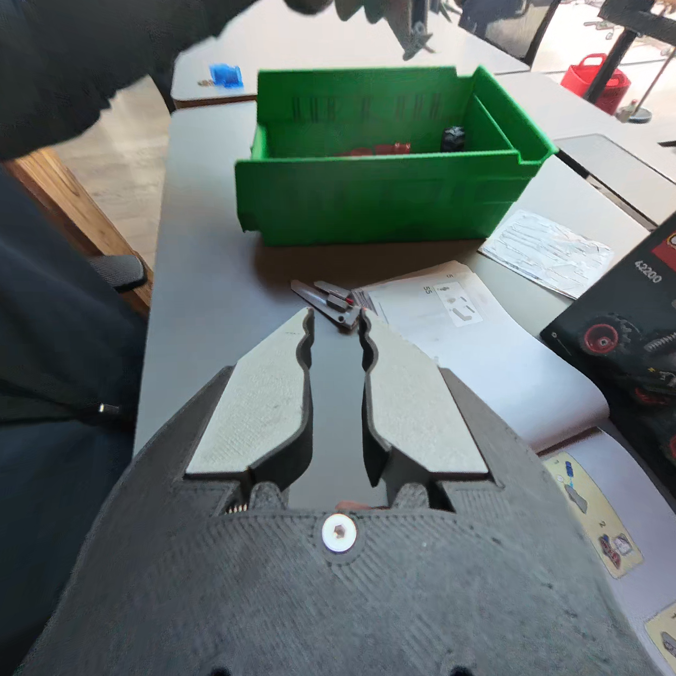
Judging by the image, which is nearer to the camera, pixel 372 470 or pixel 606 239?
pixel 372 470

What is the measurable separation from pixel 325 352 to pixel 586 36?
16.446ft

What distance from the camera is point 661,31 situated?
1.246 m

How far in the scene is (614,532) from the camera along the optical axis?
0.183 metres

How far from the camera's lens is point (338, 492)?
0.662 feet

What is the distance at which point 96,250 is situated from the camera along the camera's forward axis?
792 millimetres

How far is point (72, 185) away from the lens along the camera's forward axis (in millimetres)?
733

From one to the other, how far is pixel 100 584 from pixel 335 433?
0.184m

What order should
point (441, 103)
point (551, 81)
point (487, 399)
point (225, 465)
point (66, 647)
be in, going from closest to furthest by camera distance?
point (66, 647), point (225, 465), point (487, 399), point (441, 103), point (551, 81)

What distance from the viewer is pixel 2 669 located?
7.77 inches

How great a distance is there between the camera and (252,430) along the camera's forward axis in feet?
0.239

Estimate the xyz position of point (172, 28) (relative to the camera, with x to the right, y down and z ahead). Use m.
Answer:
(-0.165, -0.309, 0.283)

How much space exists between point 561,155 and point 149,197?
1993mm

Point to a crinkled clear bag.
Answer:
(548,252)

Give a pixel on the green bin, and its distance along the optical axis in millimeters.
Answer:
(380, 197), 276 millimeters

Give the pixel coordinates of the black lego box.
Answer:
[621, 329]

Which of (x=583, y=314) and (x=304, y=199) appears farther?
(x=304, y=199)

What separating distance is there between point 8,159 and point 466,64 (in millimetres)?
835

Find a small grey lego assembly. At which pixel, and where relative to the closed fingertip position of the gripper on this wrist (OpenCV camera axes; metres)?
(331, 301), offset (-0.006, -0.022, 0.129)

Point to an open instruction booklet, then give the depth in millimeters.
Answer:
(475,351), 251 millimeters

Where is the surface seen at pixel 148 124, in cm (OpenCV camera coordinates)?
(-144.7, -163.0, 216.9)

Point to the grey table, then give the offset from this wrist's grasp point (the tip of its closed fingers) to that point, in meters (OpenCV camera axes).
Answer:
[205, 292], offset (-0.139, -0.034, 0.146)

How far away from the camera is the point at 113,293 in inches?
13.76
